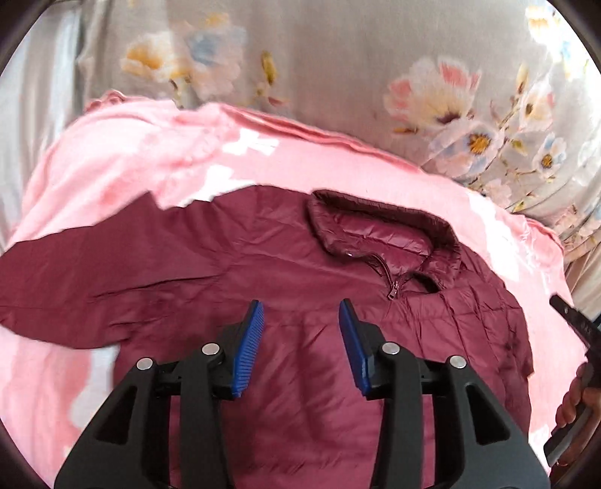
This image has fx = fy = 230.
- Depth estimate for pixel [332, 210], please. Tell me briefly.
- I'd estimate 31.6cm.
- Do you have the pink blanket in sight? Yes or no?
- yes
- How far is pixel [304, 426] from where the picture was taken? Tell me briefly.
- It's about 13.6cm away.
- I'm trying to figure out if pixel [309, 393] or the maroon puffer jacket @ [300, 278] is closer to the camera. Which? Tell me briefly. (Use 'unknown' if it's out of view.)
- Pixel [309, 393].
